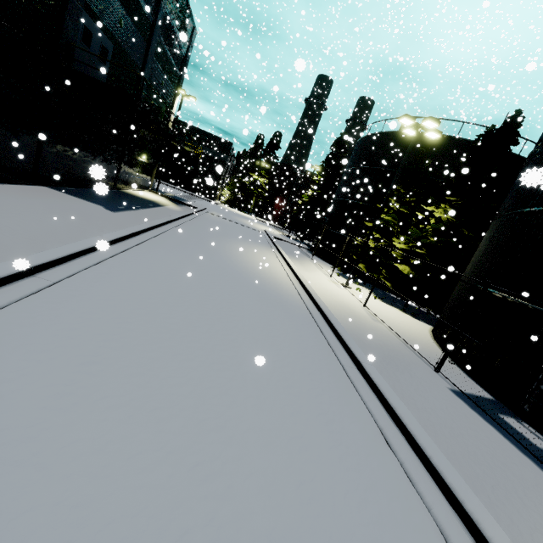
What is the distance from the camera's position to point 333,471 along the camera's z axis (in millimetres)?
3639

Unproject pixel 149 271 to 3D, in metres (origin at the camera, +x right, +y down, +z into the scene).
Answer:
(-3.51, 0.01, 7.82)

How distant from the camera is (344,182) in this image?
88.9ft

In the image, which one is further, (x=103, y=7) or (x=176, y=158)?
(x=176, y=158)

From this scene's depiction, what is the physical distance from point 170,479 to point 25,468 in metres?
1.28

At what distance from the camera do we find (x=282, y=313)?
8.64 metres

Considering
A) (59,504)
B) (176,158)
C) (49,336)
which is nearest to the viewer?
(59,504)

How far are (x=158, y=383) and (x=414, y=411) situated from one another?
566 centimetres

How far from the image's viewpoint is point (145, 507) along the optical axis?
2488 millimetres

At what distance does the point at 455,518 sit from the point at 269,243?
2111cm

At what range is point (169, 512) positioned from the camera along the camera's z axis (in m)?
2.52

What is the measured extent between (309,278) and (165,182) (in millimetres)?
42436

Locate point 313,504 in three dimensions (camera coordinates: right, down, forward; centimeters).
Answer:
(48, 267, 312)

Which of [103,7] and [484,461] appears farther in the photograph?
[103,7]

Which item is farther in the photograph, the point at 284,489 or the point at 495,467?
the point at 495,467

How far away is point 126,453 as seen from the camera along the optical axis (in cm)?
287

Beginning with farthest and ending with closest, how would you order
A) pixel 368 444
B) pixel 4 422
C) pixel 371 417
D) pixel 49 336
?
pixel 371 417
pixel 368 444
pixel 49 336
pixel 4 422

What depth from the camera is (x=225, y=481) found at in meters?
2.98

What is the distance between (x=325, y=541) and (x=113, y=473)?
7.39ft

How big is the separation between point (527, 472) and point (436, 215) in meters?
14.1

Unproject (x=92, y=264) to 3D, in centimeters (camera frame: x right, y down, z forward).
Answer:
(-446, -18, 678)

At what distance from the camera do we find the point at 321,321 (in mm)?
9016

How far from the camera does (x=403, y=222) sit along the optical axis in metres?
20.3
